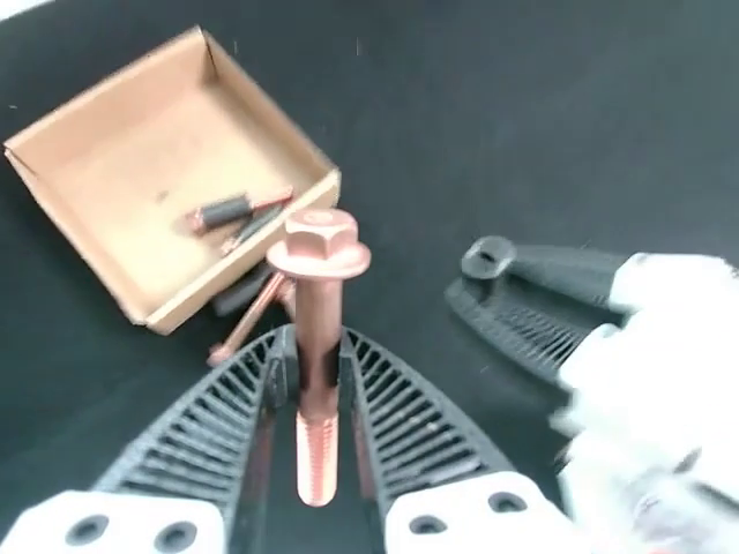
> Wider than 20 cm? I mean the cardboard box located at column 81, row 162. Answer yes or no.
No
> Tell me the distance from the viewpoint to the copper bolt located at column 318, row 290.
I'd say 11.6 cm.
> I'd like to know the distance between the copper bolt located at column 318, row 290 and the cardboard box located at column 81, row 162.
The distance is about 34.9 cm.
